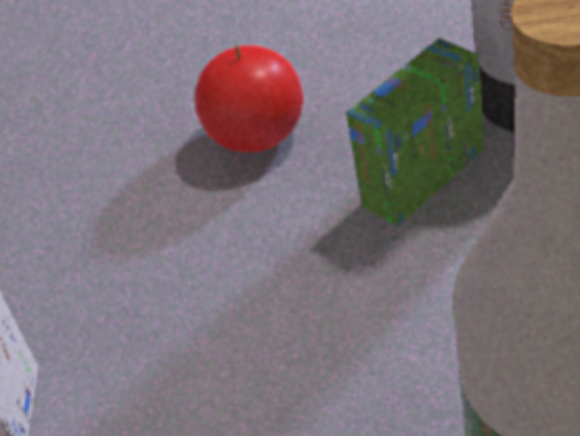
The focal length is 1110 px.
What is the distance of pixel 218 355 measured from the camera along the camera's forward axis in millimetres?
611

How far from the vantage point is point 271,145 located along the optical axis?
70.4 cm

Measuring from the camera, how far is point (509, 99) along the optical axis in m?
0.678

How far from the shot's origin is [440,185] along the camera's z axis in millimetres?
669

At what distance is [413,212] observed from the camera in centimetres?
65.9

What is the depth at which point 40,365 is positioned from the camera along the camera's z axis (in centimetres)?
62.7

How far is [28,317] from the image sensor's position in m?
0.654

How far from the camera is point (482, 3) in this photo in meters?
0.643
